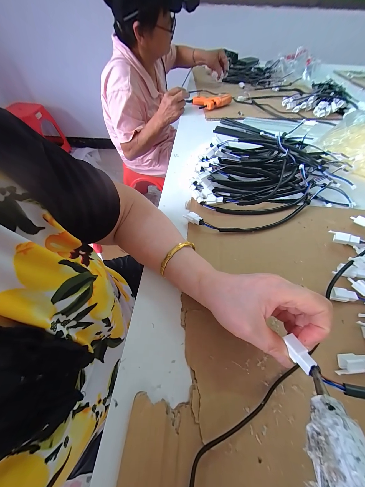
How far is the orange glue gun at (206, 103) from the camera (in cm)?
64.5
